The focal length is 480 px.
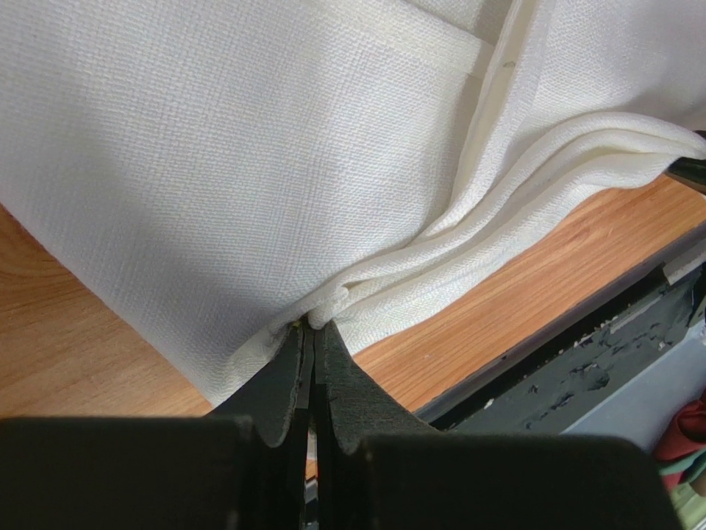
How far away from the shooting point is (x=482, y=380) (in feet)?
0.947

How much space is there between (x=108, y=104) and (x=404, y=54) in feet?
0.231

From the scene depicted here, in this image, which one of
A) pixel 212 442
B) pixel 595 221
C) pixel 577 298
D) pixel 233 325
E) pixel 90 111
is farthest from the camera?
pixel 577 298

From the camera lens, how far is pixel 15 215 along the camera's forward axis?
0.089 metres

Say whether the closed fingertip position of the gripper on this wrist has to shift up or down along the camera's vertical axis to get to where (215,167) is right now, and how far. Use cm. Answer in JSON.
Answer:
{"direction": "up", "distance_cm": 4.3}

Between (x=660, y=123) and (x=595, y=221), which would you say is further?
(x=595, y=221)

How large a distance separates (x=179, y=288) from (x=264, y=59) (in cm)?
5.8

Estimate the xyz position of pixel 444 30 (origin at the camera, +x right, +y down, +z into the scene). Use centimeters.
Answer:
(2.3, -5.9, 12.2)

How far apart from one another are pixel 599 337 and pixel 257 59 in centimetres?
29.7

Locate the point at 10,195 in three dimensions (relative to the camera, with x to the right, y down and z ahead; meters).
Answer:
(-0.066, -0.013, 0.087)

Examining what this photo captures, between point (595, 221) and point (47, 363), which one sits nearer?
point (47, 363)

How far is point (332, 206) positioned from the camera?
5.00 inches

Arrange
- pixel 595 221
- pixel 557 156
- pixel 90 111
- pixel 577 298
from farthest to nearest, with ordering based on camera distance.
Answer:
pixel 577 298
pixel 595 221
pixel 557 156
pixel 90 111

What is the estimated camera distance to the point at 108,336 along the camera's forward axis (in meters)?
0.117

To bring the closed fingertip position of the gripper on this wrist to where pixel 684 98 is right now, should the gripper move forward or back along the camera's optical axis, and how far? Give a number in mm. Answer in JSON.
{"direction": "forward", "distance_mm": 28}

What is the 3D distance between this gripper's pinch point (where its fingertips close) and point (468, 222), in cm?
5.8

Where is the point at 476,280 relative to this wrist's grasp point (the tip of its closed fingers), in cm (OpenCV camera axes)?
(5.4, -1.5, 1.4)

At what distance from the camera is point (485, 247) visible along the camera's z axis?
156 millimetres

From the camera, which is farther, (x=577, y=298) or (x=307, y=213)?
(x=577, y=298)

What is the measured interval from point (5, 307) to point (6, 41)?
0.055 metres

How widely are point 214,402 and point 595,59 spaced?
157 millimetres

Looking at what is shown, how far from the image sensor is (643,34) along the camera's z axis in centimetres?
15.8

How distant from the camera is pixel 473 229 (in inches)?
5.92

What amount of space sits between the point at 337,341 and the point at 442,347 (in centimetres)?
10.6

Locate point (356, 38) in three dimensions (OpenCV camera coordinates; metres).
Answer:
(0.001, -0.052, 0.111)

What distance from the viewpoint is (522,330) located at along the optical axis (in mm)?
254

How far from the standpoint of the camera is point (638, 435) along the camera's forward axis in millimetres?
568
